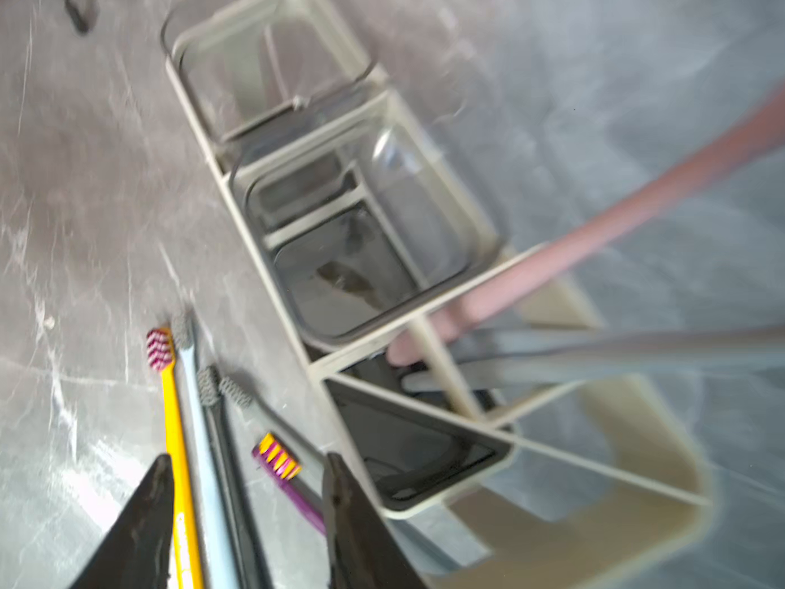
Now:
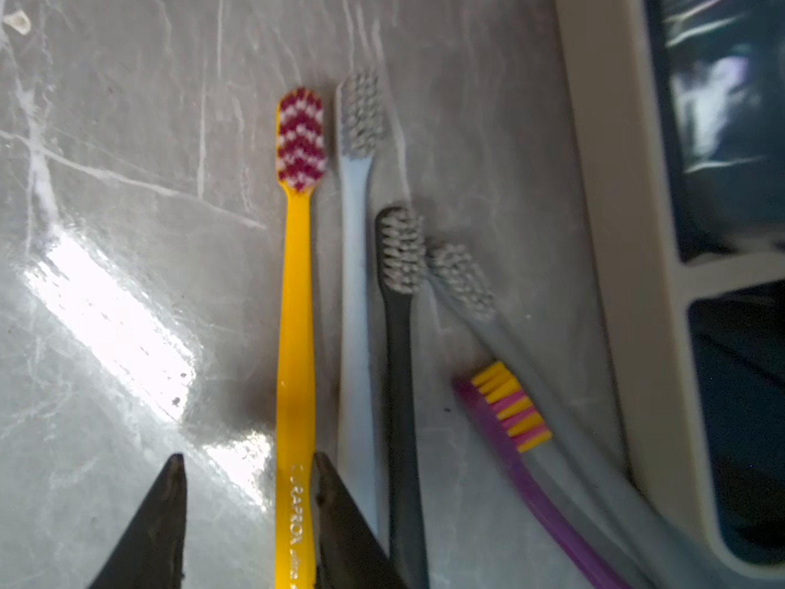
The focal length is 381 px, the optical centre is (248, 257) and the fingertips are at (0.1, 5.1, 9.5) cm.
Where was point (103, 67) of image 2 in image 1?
[84, 333]
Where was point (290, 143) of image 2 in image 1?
[152, 351]
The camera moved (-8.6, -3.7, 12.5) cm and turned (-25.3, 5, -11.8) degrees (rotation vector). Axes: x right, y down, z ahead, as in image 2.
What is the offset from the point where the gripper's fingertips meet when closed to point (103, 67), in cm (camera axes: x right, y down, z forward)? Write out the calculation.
In image 1: (84, 333)
Lens distortion: small
Corrected for the turn = (84, 333) rotated by (25.3, -5, 11.8) degrees = (42, 120)
Disparity in x = 42 - 103 = -61 px
Pixels from centre = 42 - 248 = -206 px
Depth = (focal length × move right - pixels from centre × move ahead) / disparity = (381 × (-8.6) - (-206) × 12.5) / (-61) = (-3276.6 - (-2575)) / (-61) = -701.6 / (-61) = 11.5 cm
Right of the camera ≈ -4.4 cm
Down from the camera ≈ -5.3 cm
Offset = (right, down, depth) - fingertips = (-4.4, -5.3, 11.5) - (0.1, 5.1, 9.5) = (-4.5, -10.4, 2.0) cm
Between the fingers? no
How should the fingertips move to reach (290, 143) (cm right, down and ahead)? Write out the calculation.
In image 1: (152, 351)
Lens distortion: small
Corrected for the turn = (152, 351) rotated by (25.3, -5, 11.8) degrees = (115, 155)
Disparity in x = 115 - 290 = -175 px
Pixels from centre = 115 - 248 = -133 px
Depth = (focal length × move right - pixels from centre × move ahead) / disparity = (381 × (-8.6) - (-133) × 12.5) / (-175) = (-3276.6 - (-1662.5)) / (-175) = -1614.1 / (-175) = 9.2 cm
Right of the camera ≈ 1.0 cm
Down from the camera ≈ -2.6 cm
Offset = (right, down, depth) - fingertips = (1.0, -2.6, 9.2) - (0.1, 5.1, 9.5) = (0.9, -7.7, -0.3) cm
Between the fingers? no
